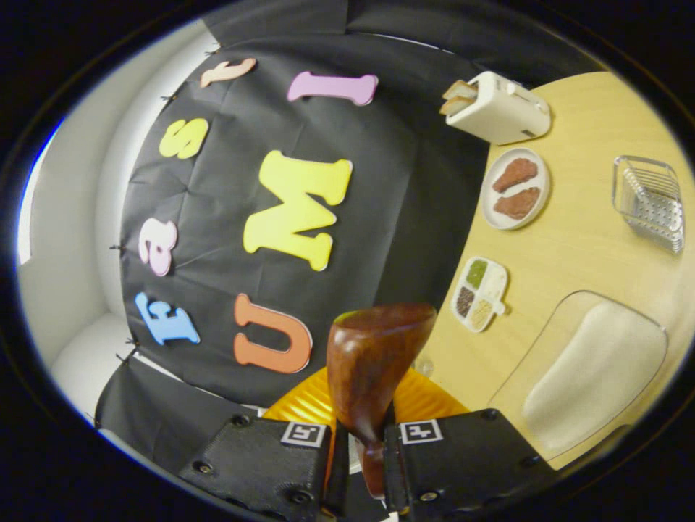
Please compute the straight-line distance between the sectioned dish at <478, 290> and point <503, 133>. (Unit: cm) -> around 43.3 cm
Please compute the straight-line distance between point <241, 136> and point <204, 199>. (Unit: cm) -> around 27.7 cm
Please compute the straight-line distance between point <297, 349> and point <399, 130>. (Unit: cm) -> around 85.8 cm
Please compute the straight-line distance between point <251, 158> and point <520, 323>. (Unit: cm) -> around 87.8 cm
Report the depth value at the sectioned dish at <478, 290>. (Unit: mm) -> around 478 mm
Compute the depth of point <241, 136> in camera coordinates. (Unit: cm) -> around 62.8 cm
